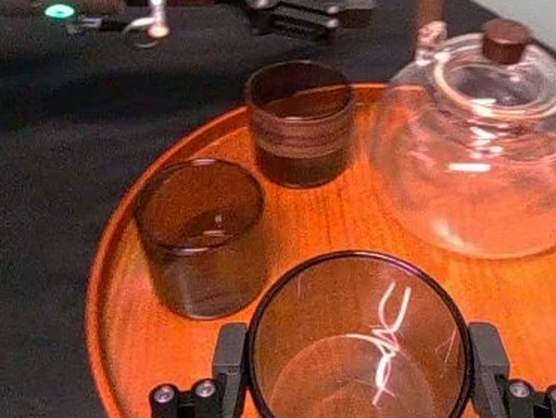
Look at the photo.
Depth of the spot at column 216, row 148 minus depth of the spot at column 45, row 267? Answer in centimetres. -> 7.0
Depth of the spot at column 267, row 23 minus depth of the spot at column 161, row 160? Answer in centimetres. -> -5.3
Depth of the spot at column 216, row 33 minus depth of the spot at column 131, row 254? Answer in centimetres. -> 19.4
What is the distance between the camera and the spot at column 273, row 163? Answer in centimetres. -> 38.5
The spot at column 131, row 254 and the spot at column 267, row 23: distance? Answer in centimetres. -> 16.0
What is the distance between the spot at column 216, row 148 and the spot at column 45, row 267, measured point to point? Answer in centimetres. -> 13.9
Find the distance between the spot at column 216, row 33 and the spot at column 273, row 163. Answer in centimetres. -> 22.4
